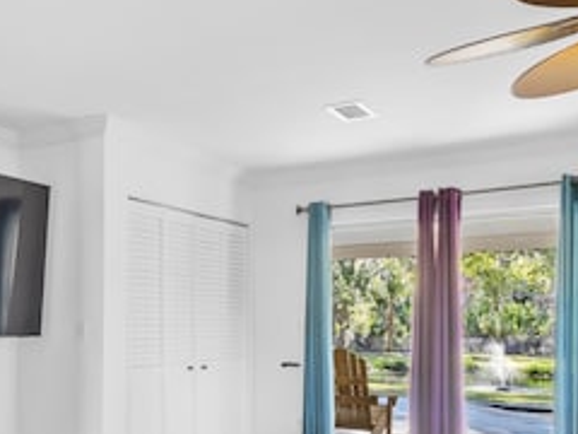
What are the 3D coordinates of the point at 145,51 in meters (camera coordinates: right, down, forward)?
(-0.72, -0.81, 3.70)

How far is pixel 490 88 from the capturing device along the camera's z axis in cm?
464

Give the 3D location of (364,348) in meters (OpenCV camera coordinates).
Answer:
(0.63, 1.18, 6.80)

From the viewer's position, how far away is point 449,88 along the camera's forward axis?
4.58 metres

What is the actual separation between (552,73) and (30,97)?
9.09 feet

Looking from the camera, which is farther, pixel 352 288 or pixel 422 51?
pixel 352 288

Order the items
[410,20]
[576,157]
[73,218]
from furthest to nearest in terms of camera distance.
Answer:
[576,157] → [73,218] → [410,20]

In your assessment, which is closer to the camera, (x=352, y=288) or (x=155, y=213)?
(x=155, y=213)

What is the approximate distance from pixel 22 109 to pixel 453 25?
2.49 m

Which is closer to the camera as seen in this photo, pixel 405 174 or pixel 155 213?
pixel 155 213

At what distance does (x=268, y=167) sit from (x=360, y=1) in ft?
11.1

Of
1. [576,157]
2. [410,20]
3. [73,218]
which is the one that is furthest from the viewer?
[576,157]

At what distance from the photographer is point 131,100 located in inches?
176

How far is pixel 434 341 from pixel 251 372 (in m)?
1.61

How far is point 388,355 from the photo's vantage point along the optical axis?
670 centimetres

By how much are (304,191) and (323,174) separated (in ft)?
0.74

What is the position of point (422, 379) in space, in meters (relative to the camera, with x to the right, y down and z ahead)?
(1.00, 1.29, 6.06)

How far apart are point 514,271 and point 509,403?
1075 mm

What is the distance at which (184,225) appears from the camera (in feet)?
19.0

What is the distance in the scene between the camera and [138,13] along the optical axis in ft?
10.6

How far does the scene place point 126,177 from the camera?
5.04 meters

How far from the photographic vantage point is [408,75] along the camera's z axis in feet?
14.2

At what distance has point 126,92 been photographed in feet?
14.2
